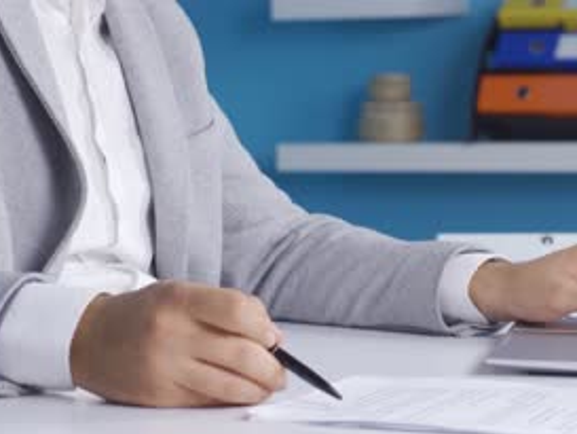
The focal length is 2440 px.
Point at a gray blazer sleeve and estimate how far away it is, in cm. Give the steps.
Location: (322, 259)
Endpoints: (225, 208), (455, 329)
Apparent size = sqrt((455 - 225)^2 + (329 - 208)^2) = 260 px
True size: about 21.0 cm
Depth = focal length * true size / apparent size = 2440 * 21.0 / 260 = 197.1 cm
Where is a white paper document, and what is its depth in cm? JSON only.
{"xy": [529, 411], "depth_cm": 149.8}
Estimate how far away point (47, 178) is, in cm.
176.2
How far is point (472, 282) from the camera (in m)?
1.866
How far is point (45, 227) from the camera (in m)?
1.771
